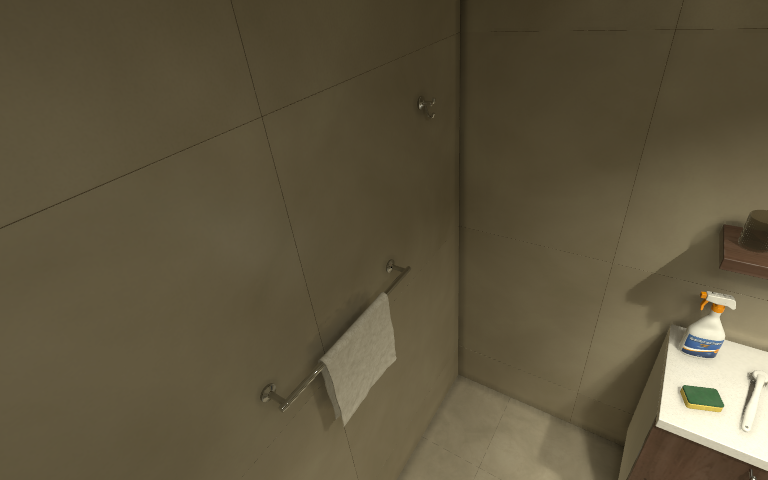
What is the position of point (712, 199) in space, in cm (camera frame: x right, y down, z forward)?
(101.8, -12.5, 127.7)

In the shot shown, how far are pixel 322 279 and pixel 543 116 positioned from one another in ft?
3.110

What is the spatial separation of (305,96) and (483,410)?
6.503ft

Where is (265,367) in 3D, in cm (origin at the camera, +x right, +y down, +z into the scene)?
(-29.0, 31.2, 100.7)

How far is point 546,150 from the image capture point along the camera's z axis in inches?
58.34

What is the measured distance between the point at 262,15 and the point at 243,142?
0.769 feet

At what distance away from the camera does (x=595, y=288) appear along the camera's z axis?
166.2 centimetres

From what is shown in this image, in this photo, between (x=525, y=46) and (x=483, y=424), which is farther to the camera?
(x=483, y=424)

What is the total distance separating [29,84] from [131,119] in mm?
124

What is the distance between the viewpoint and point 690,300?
1.477 meters

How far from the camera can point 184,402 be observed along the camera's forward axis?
82.8 centimetres

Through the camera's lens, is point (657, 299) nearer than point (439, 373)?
Yes

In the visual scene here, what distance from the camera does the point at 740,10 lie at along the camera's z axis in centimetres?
103.2

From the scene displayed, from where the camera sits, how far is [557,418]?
85.96 inches

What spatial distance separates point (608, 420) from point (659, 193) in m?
1.227

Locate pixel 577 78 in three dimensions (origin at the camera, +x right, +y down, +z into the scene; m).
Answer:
(0.614, -0.513, 1.309)

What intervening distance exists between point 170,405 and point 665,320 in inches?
65.86

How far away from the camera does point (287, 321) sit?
103.5 cm

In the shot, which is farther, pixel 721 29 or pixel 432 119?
pixel 432 119

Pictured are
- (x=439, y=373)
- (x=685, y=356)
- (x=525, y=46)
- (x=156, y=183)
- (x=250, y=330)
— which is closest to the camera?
(x=156, y=183)

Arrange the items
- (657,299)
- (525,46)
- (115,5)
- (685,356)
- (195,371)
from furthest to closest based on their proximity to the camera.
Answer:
(657,299) > (685,356) > (525,46) > (195,371) > (115,5)

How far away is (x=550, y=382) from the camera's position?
2080 mm

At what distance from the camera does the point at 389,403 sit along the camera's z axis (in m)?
1.704
